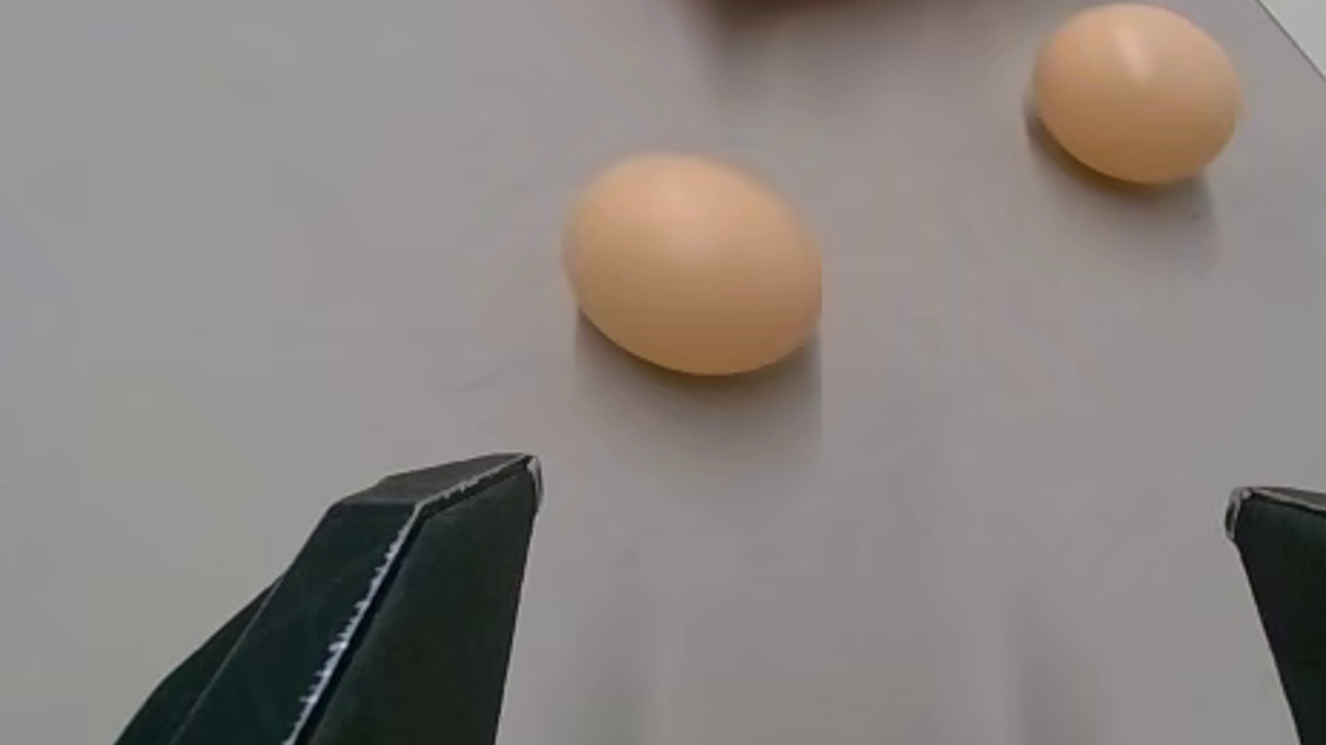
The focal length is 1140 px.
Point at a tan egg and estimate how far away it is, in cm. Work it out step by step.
Position in the image: (1138, 93)
Edges: (1068, 24), (1205, 162)
Apparent size = sqrt((1205 - 1068)^2 + (162 - 24)^2) = 194 px
True size: about 4.5 cm
Distance from the camera = focal length * true size / apparent size = 1140 * 4.5 / 194 = 26.4 cm
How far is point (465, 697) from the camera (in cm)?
8.2
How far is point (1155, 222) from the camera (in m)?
0.282
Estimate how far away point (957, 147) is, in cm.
27.6
